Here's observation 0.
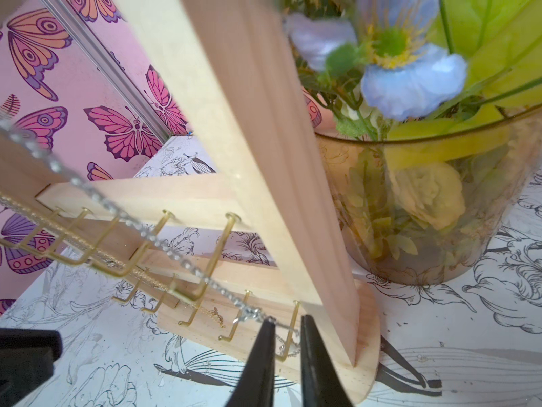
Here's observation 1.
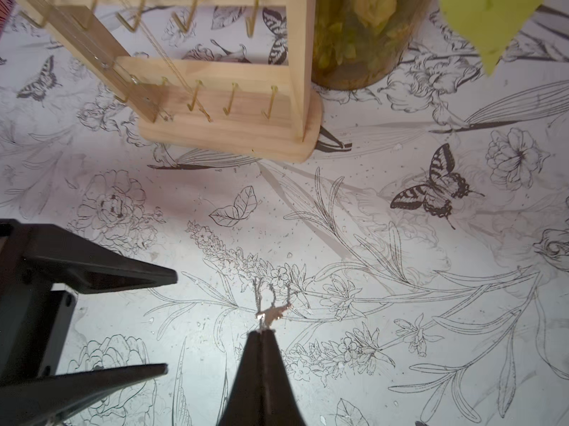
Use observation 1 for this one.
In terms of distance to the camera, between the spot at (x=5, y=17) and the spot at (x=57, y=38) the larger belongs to the spot at (x=5, y=17).
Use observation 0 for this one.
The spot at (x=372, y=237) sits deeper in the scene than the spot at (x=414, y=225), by 32 millimetres.
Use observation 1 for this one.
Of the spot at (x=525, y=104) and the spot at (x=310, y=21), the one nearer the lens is the spot at (x=310, y=21).
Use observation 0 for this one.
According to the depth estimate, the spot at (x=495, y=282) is 179 millimetres from the camera.
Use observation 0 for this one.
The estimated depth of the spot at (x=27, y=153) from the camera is 172 millimetres.
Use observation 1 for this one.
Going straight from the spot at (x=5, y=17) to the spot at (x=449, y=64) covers 815 millimetres.
